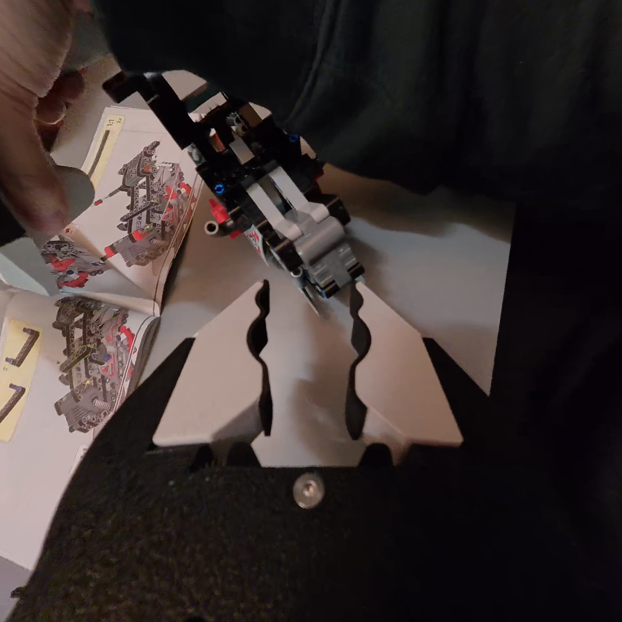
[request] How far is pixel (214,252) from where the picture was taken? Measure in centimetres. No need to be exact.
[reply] Approximately 22 cm.
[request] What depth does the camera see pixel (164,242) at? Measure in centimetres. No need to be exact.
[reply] Somewhere near 22 cm.
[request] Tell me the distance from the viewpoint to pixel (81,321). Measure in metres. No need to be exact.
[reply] It's 0.21 m away.
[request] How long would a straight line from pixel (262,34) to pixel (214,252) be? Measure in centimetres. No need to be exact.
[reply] About 15 cm, straight-line.
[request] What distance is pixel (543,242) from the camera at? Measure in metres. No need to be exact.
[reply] Somewhere near 0.19 m.
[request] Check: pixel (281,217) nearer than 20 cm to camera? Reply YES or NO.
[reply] YES
